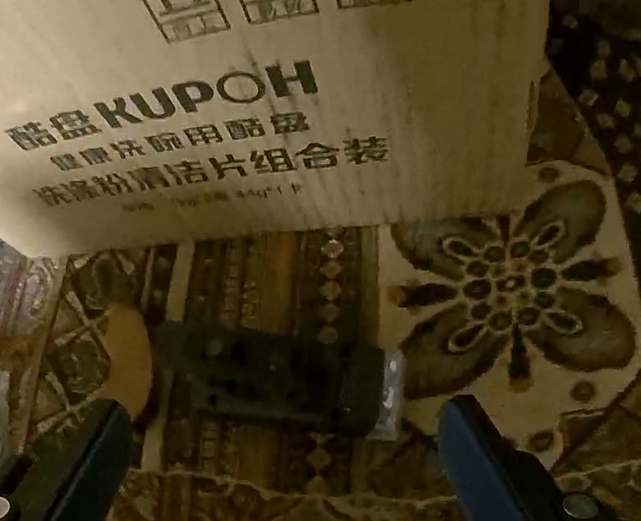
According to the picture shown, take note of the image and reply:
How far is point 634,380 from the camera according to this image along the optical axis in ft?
0.50

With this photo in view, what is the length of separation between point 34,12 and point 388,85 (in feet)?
0.31

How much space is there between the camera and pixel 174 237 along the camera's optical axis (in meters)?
0.21

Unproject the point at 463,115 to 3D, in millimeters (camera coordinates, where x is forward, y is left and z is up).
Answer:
(139, -42, 42)

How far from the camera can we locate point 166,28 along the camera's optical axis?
10.9cm

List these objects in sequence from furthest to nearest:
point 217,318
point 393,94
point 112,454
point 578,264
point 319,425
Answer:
1. point 217,318
2. point 578,264
3. point 319,425
4. point 393,94
5. point 112,454

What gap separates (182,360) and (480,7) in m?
0.12

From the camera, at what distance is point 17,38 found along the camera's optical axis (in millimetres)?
106

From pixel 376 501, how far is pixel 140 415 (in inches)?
3.75

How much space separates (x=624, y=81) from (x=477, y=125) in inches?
5.34

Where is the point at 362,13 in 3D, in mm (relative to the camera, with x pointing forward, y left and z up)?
(106, -10, 57)

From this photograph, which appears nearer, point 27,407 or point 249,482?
point 249,482

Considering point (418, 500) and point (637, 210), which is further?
point (637, 210)

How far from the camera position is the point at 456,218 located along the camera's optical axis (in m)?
0.20

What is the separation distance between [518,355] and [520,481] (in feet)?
0.31

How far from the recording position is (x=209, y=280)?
0.679ft

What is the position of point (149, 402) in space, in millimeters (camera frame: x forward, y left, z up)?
(185, 66, -56)

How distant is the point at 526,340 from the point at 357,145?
3.54 inches

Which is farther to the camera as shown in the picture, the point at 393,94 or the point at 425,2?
the point at 393,94

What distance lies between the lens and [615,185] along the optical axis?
0.19m

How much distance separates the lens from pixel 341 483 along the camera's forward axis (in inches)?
6.24

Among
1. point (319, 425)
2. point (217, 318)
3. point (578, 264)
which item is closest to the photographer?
point (319, 425)

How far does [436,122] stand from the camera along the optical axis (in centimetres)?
14.1
